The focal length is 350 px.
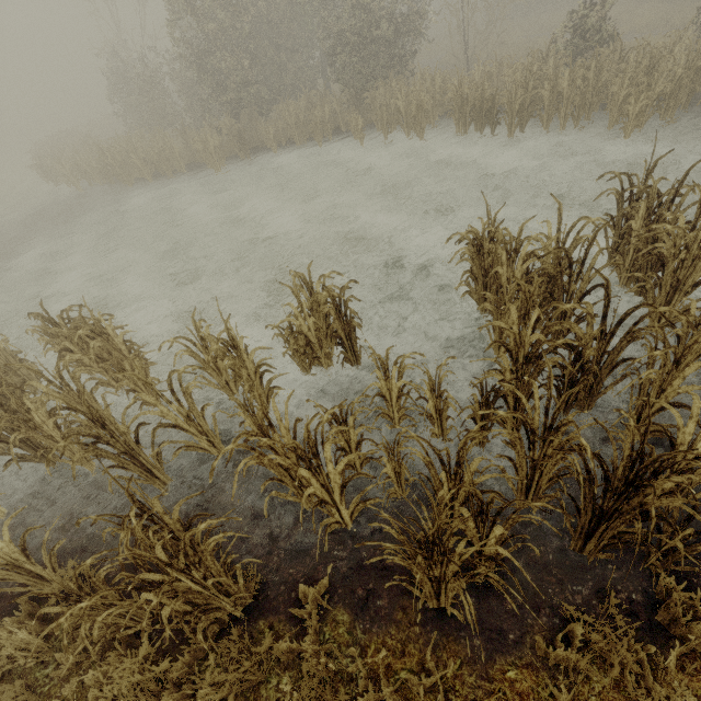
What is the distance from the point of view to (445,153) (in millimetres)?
12406

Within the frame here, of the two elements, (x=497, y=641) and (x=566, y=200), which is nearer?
(x=497, y=641)

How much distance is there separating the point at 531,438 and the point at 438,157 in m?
12.1

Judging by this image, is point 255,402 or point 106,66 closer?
point 255,402

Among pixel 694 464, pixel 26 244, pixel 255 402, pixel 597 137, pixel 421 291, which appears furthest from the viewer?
pixel 26 244

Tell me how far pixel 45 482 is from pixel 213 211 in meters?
10.8

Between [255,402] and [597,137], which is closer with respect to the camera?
[255,402]

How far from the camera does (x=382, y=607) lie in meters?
3.44

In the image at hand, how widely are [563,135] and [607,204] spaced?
16.4 feet

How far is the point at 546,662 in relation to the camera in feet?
9.60

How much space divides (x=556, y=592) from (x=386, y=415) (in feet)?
8.05

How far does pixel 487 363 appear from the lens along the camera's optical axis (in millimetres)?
5430

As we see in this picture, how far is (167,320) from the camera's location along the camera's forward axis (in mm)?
8484

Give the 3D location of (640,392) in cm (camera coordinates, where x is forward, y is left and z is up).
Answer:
(374, -309, -45)

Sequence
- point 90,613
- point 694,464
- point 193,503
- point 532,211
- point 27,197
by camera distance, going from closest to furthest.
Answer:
point 694,464 < point 90,613 < point 193,503 < point 532,211 < point 27,197

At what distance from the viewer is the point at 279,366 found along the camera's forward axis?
253 inches

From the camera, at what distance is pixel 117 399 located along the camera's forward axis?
6727mm

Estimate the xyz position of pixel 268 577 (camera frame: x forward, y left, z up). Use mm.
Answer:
(3857, 898, -2501)

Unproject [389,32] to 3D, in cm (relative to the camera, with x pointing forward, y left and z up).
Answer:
(1578, -175, 1433)

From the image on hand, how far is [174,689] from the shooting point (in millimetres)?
3184

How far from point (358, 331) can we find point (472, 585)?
431cm

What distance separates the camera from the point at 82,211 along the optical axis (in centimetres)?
1733
